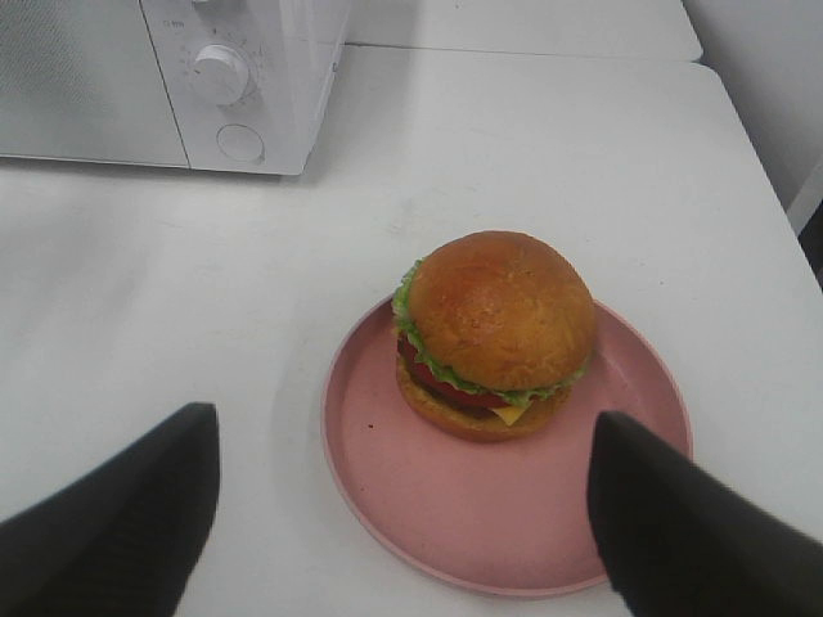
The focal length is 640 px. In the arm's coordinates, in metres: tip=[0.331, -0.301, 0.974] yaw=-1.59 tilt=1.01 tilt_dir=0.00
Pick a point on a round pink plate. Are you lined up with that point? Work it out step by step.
Round pink plate: at (500, 508)
Where the gripper would land, going straight down: below the picture
Offset right in the picture ≈ 0.048 m
Offset up in the picture ≈ 0.065 m
Picture right, in the arm's axes = (cos(yaw), sin(yaw)) = (cos(-1.59), sin(-1.59)) = (-0.019, -1.000)
Picture up, in the arm's axes = (-sin(yaw), cos(yaw)) = (1.000, -0.019)
Move = offset right × picture right + offset up × picture up = 0.048 × (-0.019, -1.000) + 0.065 × (1.000, -0.019) = (0.064, -0.049) m
New position = tip + move = (0.331, -0.301) + (0.064, -0.049) = (0.395, -0.350) m
Distance to move = √(0.064² + (-0.049)²) = 0.081 m
Lined up (within 0.02 m)? 0.081 ≥ 0.02, so no
